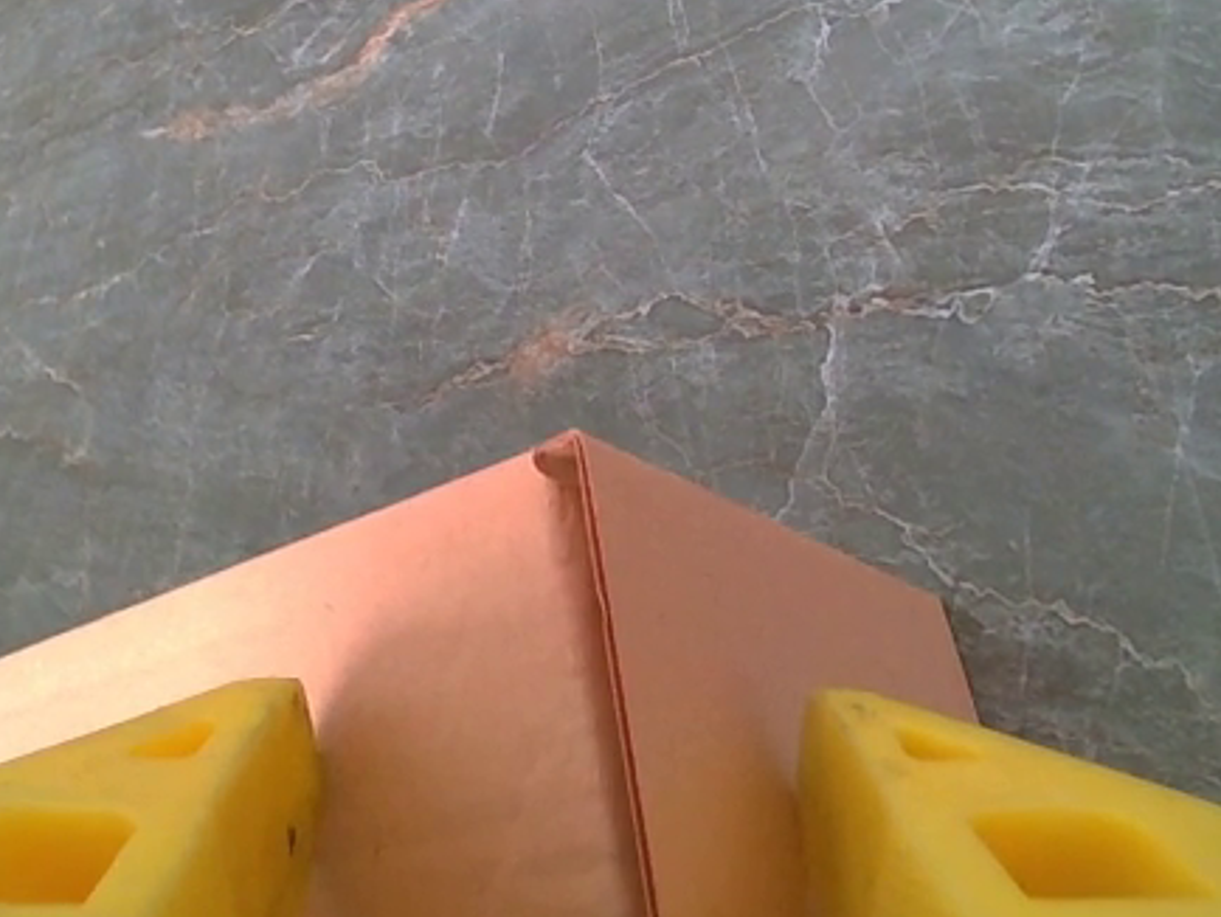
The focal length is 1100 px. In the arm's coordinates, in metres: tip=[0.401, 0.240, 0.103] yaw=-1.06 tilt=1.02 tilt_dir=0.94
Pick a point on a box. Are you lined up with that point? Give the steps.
Box: pixel (465, 651)
Spot straight below the gripper: (561, 744)
Error right in the picture ≈ -0.001 m
Error up in the picture ≈ 0.006 m
Picture right, in the arm's axes = (cos(yaw), sin(yaw)) = (cos(-1.06), sin(-1.06)) = (0.489, -0.872)
Picture up, in the arm's axes = (-sin(yaw), cos(yaw)) = (0.872, 0.489)
Move = error right × picture right + error up × picture up = -0.001 × (0.489, -0.872) + 0.006 × (0.872, 0.489) = (0.005, 0.004) m
Target = tip + move = (0.401, 0.240) + (0.005, 0.004) = (0.406, 0.244) m
Distance to move = √(0.005² + 0.004²) = 0.006 m
Lined up (within 0.02 m)? 0.006 < 0.02, so yes
